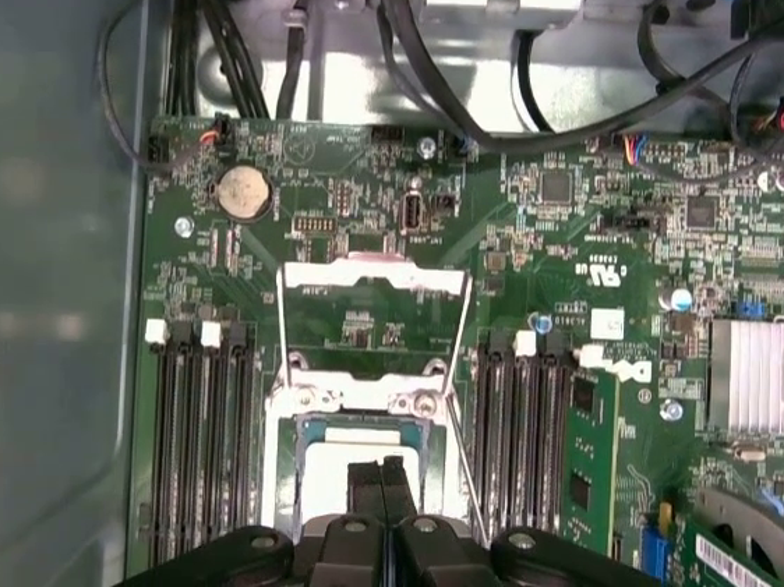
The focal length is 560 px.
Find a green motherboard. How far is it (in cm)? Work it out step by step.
Position in the image: (601, 269)
Edge pixels: (138, 346), (722, 357)
Size in the image = √((722 - 138)² + (357 - 346)²) = 584 px
Real size ≈ 22.5 cm
Distance = focal length · real size / size in the image = 560 · 22.5 / 584 = 21.6 cm
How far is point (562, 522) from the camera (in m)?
0.207
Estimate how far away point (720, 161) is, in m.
0.218
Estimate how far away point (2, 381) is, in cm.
13.9
